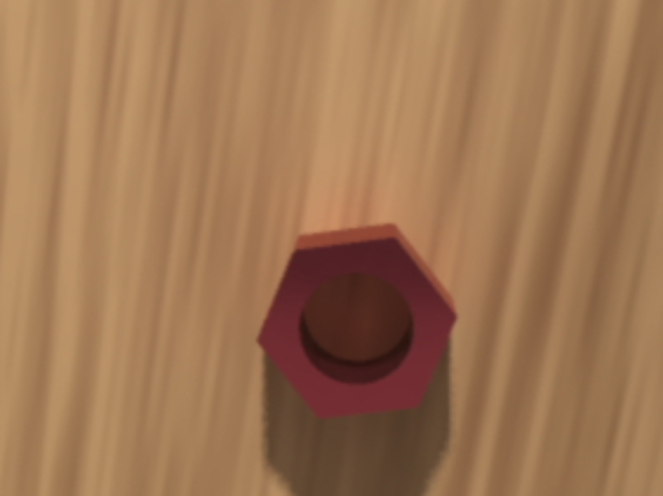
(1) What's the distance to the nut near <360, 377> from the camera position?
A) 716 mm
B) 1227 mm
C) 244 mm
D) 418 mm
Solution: C
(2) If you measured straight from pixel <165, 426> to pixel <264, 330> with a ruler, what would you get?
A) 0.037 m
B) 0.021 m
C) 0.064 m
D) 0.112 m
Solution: A
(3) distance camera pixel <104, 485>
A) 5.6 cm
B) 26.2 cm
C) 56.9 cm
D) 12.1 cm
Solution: B
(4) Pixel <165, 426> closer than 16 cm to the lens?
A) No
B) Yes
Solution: A
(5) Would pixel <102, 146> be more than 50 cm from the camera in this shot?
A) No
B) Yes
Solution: A
